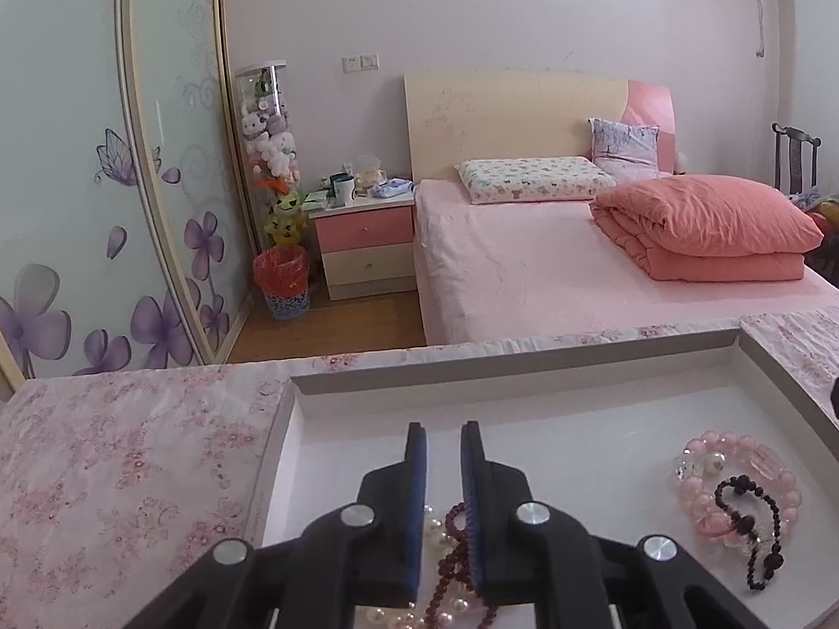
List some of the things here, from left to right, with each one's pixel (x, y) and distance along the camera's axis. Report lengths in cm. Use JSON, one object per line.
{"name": "red trash can", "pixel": [281, 272], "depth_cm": 169.9}
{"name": "pink nightstand", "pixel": [366, 245], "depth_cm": 180.1}
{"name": "white patterned pillow", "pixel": [537, 179], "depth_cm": 160.5}
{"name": "white patterned pillow", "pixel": [627, 153], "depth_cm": 180.6}
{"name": "folded pink quilt", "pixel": [697, 227], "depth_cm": 92.8}
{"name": "black bead bracelet", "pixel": [744, 525], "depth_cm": 15.1}

